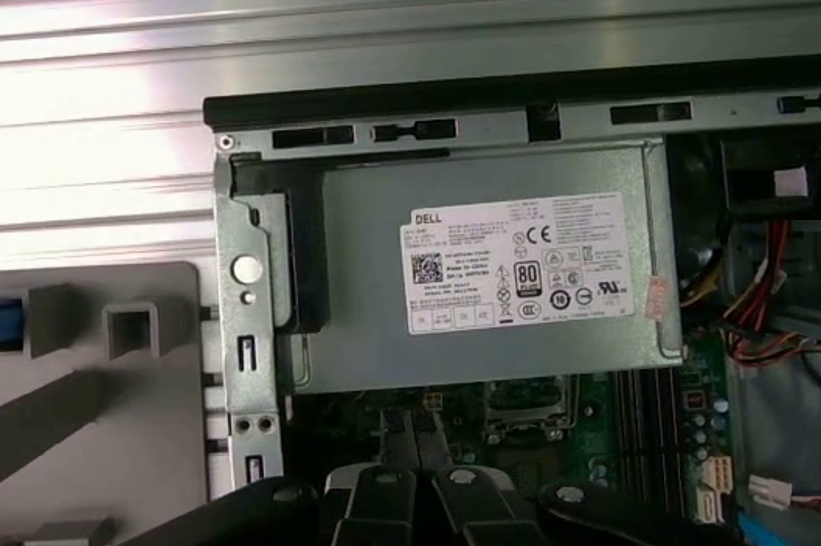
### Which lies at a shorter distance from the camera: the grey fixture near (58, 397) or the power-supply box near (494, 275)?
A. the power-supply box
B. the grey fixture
A.

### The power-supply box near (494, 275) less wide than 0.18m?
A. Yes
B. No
A.

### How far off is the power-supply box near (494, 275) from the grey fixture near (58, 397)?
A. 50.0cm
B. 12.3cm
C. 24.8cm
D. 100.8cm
C.

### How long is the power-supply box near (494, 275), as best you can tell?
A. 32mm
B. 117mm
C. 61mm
B.

